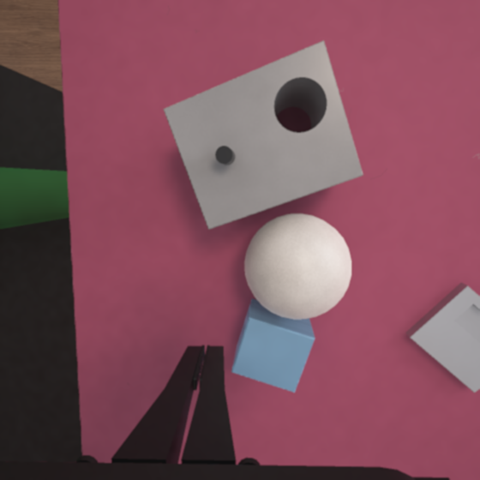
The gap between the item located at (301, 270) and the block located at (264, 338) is 0.4 inches.
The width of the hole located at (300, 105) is 1.0 inches.
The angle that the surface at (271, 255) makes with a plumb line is 52°.
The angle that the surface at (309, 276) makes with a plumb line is 81°.
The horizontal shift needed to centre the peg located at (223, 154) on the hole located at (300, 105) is 1.8 inches.
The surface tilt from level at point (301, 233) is 49°.
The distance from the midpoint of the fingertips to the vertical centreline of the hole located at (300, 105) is 4.6 inches.
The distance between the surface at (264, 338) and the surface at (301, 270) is 2.6 inches.
